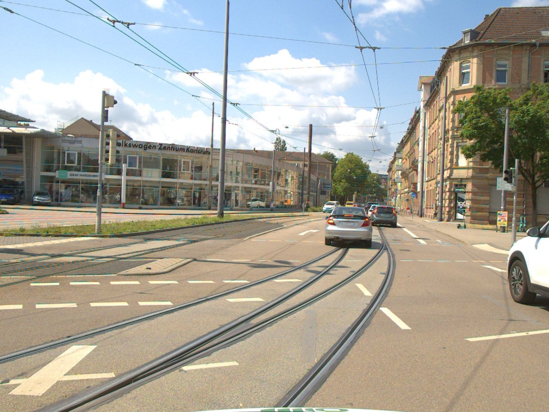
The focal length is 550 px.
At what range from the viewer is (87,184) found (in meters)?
61.4

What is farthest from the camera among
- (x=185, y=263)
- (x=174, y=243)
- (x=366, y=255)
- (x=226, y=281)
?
(x=174, y=243)

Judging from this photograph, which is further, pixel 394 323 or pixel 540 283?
pixel 540 283

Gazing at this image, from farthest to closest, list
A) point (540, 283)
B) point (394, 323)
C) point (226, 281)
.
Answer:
1. point (226, 281)
2. point (540, 283)
3. point (394, 323)

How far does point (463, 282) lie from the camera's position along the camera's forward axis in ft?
35.8

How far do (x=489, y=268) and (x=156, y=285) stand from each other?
27.8ft

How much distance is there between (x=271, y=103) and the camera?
25210 mm

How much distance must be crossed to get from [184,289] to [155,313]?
1835 mm

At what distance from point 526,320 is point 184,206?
6074cm

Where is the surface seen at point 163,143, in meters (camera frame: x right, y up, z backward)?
(-12.92, 6.98, -64.60)

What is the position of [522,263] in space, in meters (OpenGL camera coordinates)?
(4.18, -0.92, -9.35)

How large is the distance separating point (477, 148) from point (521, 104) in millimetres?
11157

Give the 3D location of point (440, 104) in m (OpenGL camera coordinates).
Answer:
(17.95, 10.45, -59.78)

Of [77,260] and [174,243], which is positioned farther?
[174,243]

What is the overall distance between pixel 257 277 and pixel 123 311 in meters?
3.95

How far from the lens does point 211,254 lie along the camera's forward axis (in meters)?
14.4

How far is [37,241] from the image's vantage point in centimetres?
1567

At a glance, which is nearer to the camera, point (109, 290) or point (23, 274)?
point (109, 290)

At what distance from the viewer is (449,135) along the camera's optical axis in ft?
173

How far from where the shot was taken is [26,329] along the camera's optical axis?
619cm

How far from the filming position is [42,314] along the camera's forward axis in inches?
276

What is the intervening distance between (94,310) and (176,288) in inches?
79.2

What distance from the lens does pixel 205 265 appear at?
474 inches
